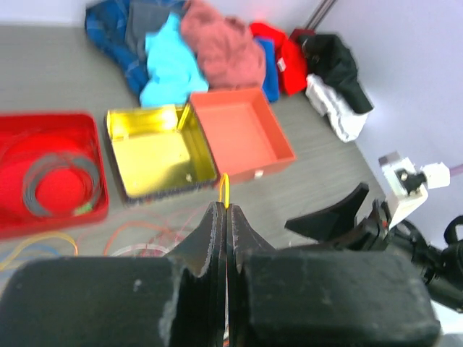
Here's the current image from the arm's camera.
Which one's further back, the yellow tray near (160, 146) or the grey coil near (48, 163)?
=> The yellow tray.
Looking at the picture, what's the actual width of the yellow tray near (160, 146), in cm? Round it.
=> 17 cm.
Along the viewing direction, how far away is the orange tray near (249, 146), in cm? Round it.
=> 66 cm.
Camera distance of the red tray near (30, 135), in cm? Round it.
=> 48 cm.
